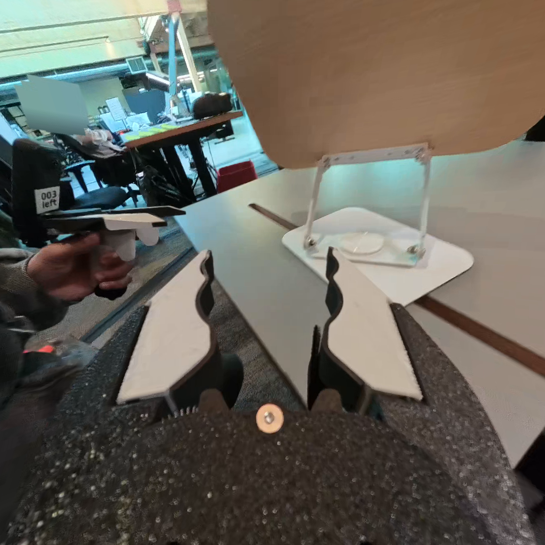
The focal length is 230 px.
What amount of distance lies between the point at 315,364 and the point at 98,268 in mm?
298

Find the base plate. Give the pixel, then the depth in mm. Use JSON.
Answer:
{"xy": [442, 265], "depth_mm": 279}

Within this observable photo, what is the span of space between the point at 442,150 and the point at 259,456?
0.40 m

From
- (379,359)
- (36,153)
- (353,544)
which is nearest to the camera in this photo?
(353,544)

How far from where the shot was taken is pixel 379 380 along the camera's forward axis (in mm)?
63

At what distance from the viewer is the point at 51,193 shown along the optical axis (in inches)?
11.27

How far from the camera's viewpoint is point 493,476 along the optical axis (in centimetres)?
4.6

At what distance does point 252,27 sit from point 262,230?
26.9 centimetres

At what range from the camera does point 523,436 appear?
152 millimetres

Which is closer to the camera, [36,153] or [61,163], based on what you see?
[36,153]

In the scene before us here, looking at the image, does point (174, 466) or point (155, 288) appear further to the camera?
point (155, 288)

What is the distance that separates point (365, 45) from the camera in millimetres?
235

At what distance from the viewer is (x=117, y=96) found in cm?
466.0

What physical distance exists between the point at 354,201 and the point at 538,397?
1.244 feet

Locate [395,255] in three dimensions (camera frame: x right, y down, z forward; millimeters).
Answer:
(165, -23, 306)

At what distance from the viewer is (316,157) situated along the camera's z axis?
0.37 metres

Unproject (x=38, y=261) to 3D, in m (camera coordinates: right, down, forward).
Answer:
(-0.279, -0.013, 0.273)

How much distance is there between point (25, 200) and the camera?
0.883ft
